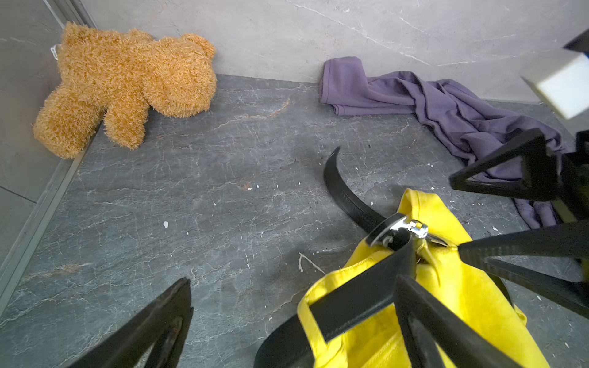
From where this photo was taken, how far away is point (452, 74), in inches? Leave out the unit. 20.5
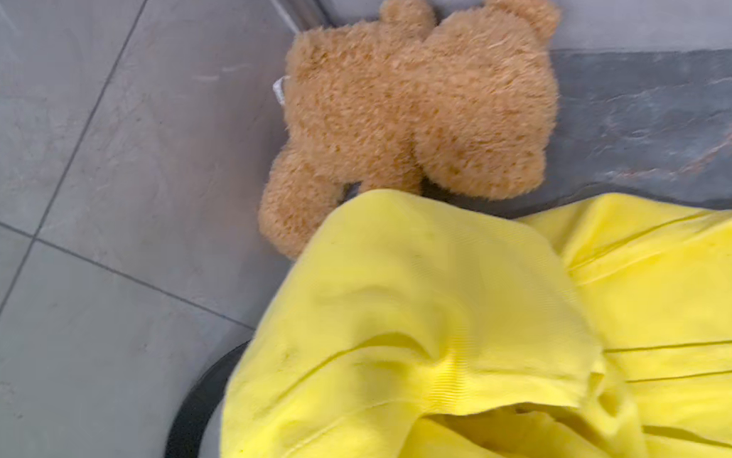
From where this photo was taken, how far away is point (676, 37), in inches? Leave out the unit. 15.2
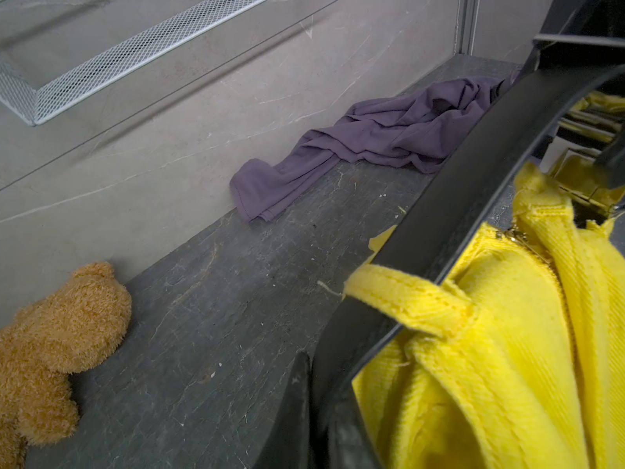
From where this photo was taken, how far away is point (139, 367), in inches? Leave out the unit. 16.1
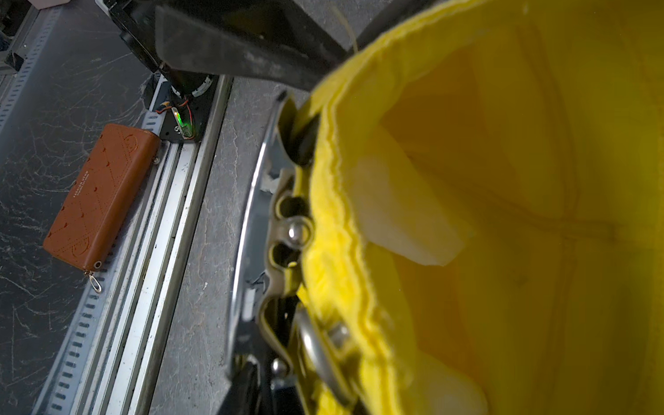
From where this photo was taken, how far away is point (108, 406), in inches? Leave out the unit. 12.5
